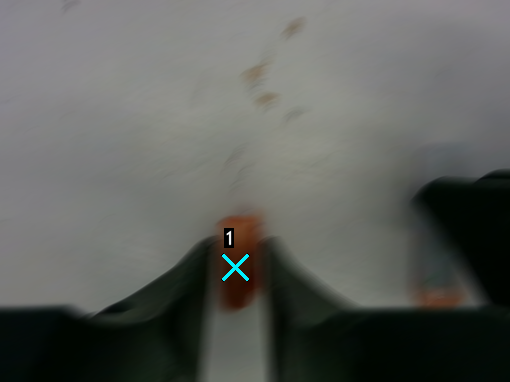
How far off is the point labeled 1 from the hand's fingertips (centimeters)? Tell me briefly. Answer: The point labeled 1 is located 1.6 cm from the end effector's fingertips.
